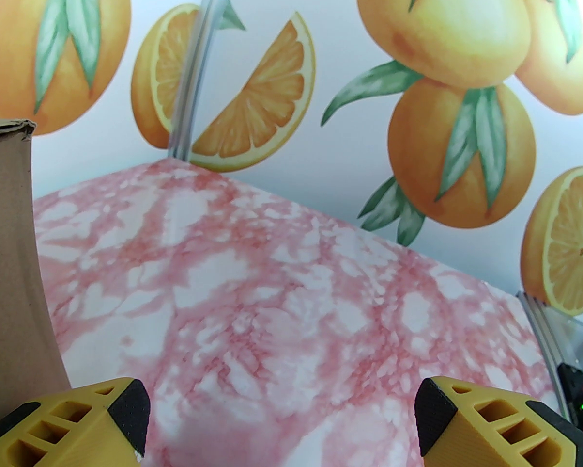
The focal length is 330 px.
Operator: The point at (x=171, y=39) is less than 10 inches from camera, true? (yes/no)
Robot: No
Operator: Of the point at (x=87, y=213) and the point at (x=515, y=248), which lies nearer to the camera?
Robot: The point at (x=87, y=213)
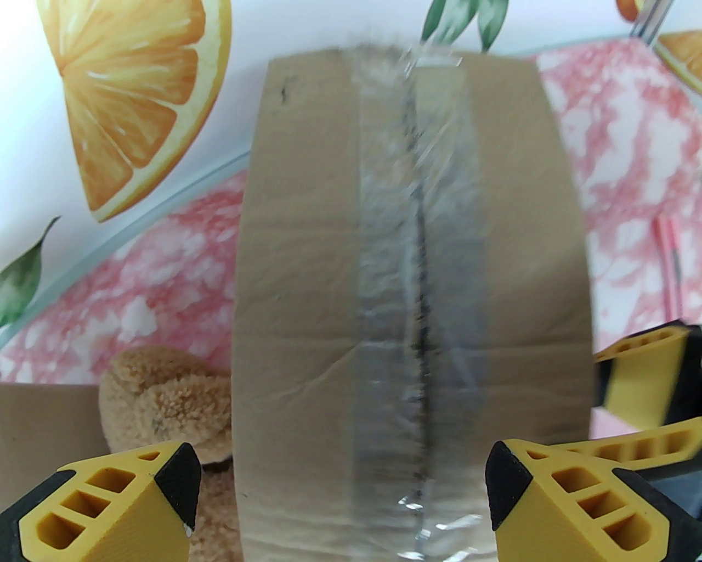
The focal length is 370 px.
Operator: The point at (x=586, y=77) is less than 7 inches from camera, true? (yes/no)
Robot: No
Operator: Of the point at (x=187, y=112) and the point at (x=549, y=117), which lies nearer to the camera?
Robot: The point at (x=549, y=117)
